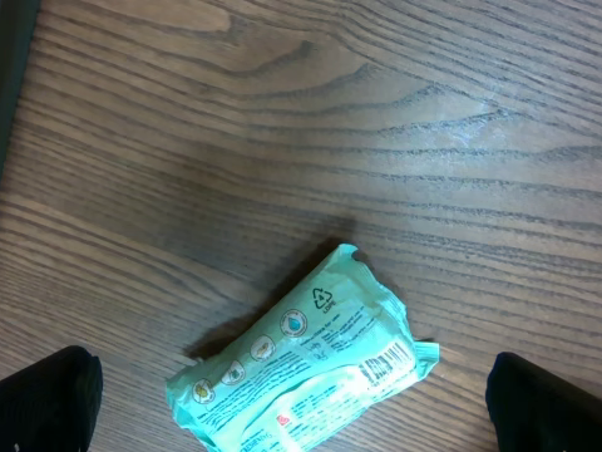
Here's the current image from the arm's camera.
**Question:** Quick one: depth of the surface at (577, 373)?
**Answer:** 21.3 cm

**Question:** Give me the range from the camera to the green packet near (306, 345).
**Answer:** 19.0 cm

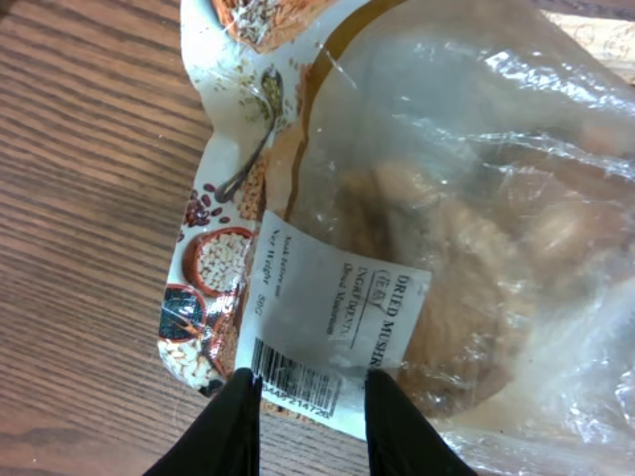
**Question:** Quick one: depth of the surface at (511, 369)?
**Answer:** 11.8 cm

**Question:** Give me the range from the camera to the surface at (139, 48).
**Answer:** 12.1 cm

